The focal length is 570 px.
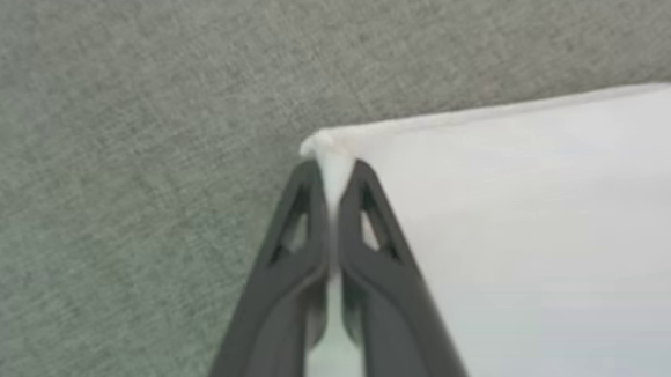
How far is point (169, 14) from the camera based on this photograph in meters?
0.12

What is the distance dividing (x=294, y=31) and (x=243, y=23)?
0.01m

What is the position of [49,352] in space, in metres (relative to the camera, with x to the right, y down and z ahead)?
(-0.053, 0.030, 0.109)

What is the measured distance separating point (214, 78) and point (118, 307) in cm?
4.9

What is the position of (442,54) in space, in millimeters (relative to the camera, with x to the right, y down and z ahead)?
(26, -32, 132)

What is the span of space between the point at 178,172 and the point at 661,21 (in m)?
0.12

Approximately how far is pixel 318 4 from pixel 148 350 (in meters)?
0.08

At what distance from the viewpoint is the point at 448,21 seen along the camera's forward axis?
13.2cm

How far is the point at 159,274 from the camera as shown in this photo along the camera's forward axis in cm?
11.2

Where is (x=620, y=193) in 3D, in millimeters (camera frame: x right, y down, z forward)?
(57, 1, 116)

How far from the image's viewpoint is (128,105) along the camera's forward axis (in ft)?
0.38

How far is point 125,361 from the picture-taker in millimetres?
110

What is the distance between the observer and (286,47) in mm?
126

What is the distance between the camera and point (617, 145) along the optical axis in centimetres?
11.3

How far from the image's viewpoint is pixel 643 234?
117mm

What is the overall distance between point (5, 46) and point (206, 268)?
2.47 inches

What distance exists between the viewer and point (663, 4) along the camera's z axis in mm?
139

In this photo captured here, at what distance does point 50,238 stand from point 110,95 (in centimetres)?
3.0
